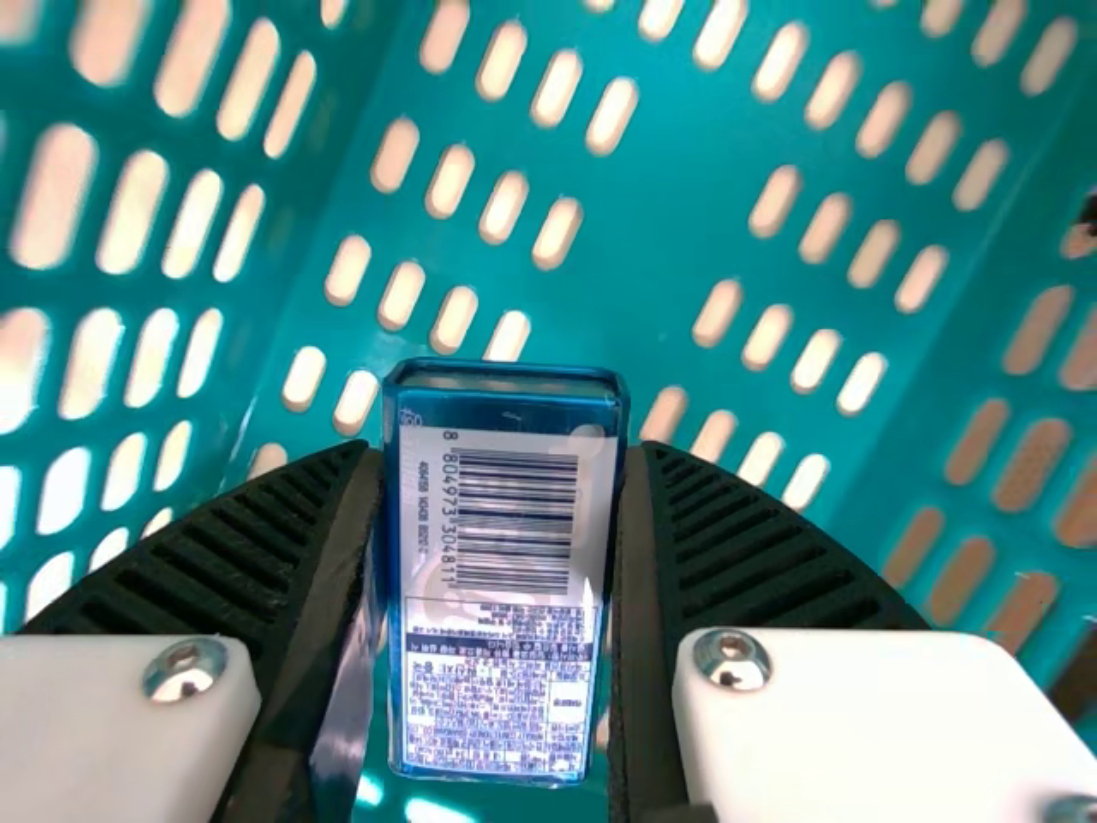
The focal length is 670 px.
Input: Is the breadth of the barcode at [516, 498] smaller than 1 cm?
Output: no
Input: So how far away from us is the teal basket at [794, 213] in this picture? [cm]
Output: The camera is 20.5 cm from the teal basket at [794, 213].
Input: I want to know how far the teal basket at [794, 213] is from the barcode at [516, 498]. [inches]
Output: It comes to 5.7 in.
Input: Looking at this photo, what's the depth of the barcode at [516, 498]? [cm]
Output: It's 11.2 cm away.
